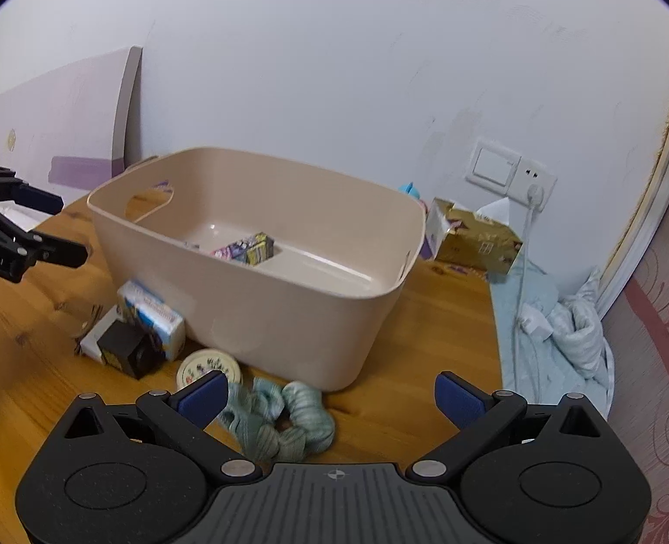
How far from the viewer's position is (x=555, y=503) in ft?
0.119

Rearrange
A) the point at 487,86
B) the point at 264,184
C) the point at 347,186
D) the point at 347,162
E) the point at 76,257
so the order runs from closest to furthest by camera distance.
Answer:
the point at 76,257 < the point at 347,186 < the point at 264,184 < the point at 487,86 < the point at 347,162

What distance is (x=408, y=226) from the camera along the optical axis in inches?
12.96

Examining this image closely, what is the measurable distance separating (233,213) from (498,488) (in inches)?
16.82

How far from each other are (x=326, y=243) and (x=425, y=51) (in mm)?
404

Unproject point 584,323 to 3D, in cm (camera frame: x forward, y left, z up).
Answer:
(42.1, -42.0, -7.6)

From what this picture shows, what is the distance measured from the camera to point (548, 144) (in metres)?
0.481

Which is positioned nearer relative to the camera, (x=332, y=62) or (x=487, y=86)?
(x=487, y=86)

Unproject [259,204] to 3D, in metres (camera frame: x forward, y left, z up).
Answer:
(0.402, 0.095, 0.087)

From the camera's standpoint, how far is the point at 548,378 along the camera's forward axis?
0.394 metres

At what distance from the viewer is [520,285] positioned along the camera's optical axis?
504mm

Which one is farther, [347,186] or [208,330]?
[347,186]

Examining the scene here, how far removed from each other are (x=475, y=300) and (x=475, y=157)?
0.296 m

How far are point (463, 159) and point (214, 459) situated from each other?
619mm

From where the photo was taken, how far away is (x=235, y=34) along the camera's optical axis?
0.519 m

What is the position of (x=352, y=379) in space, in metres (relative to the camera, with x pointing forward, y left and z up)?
(0.253, -0.015, -0.087)

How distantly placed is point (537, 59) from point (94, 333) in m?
0.750

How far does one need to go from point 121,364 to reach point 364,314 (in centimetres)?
20.5

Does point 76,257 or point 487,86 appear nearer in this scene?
point 76,257

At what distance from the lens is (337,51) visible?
0.506 m

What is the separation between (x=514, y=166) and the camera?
0.524 m

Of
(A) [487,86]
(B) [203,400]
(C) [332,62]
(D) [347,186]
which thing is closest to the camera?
(B) [203,400]

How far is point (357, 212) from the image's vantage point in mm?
365
